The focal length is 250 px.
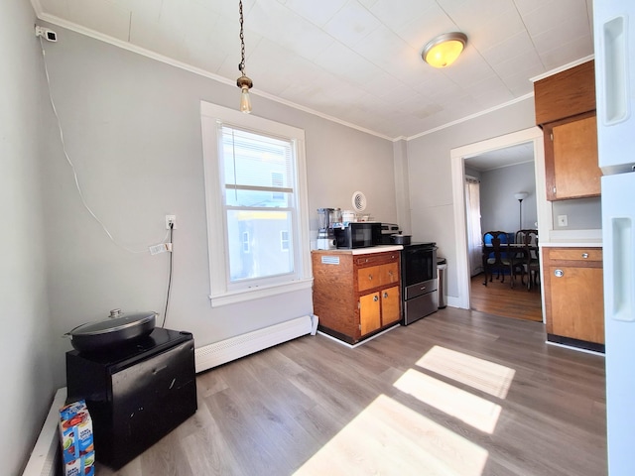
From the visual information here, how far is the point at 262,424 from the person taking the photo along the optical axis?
1.50 m

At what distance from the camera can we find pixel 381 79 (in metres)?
2.44

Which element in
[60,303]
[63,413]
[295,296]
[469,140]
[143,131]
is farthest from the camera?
[469,140]

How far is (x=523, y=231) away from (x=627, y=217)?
4.89m

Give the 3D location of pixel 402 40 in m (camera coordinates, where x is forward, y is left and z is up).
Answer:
(1.92, -0.65, 1.52)

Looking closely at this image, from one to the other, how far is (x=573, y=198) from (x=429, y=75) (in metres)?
1.87

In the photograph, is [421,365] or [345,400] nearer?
[345,400]

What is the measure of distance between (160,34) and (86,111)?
746 mm

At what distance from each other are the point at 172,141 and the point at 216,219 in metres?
0.71

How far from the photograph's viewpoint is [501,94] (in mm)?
2820

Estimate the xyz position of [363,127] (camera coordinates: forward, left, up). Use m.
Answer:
(3.53, -0.65, 1.56)

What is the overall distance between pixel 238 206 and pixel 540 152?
336 cm

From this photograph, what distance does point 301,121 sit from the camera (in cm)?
288

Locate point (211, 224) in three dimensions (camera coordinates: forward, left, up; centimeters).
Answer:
(220, 93, 12)

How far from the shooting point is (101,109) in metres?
1.76

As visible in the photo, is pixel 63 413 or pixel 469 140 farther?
pixel 469 140

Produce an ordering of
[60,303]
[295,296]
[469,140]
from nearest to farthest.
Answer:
[60,303]
[295,296]
[469,140]

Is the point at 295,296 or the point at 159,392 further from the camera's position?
the point at 295,296

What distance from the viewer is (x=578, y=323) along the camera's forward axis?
7.14 feet

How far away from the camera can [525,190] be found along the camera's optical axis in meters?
5.52

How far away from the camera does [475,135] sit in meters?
3.29

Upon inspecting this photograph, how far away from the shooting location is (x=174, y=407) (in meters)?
1.48

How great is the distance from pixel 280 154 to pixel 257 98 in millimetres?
572
